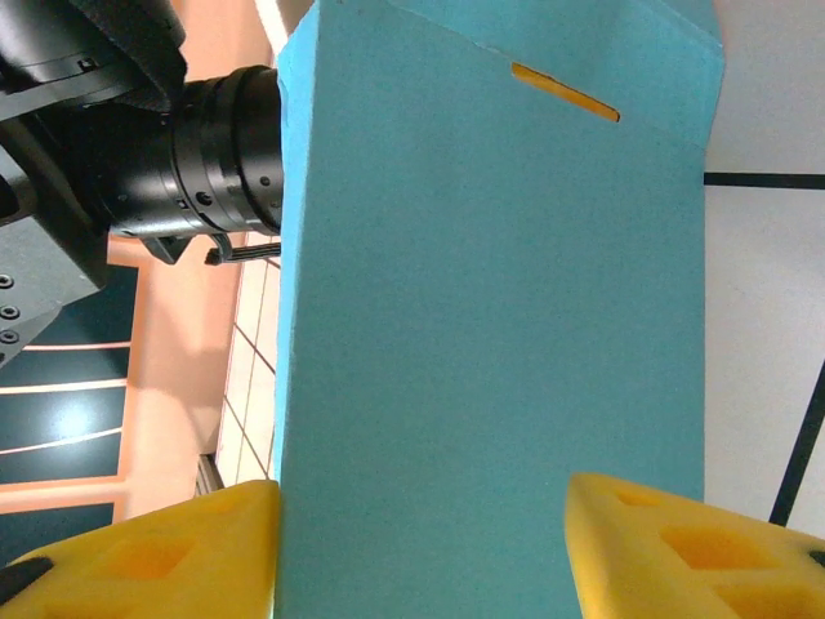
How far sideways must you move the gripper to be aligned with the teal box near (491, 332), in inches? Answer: It's 0.6 inches to the right.
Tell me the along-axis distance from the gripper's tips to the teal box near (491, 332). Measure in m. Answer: The teal box near (491, 332): 0.031 meters.
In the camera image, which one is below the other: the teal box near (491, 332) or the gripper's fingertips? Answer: In the camera image, the gripper's fingertips are below the teal box near (491, 332).
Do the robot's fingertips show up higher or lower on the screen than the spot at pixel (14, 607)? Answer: In the picture, the robot's fingertips appear higher than the spot at pixel (14, 607).
